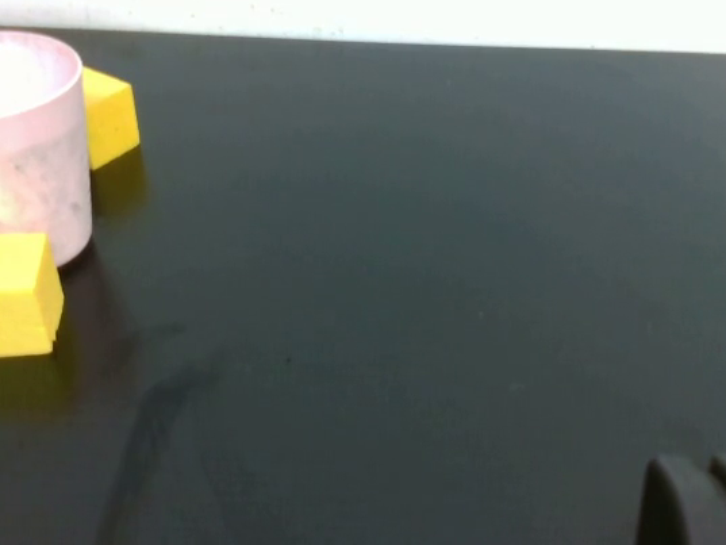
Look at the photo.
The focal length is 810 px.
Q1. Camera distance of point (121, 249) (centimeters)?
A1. 41.0 cm or so.

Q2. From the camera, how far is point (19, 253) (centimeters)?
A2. Maybe 34.5 cm.

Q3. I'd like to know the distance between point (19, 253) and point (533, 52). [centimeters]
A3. It's about 42.3 cm.

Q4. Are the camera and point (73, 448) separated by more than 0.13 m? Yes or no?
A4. yes

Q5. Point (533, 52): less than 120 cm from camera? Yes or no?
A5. yes

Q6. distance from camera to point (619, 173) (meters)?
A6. Maybe 0.495 m.

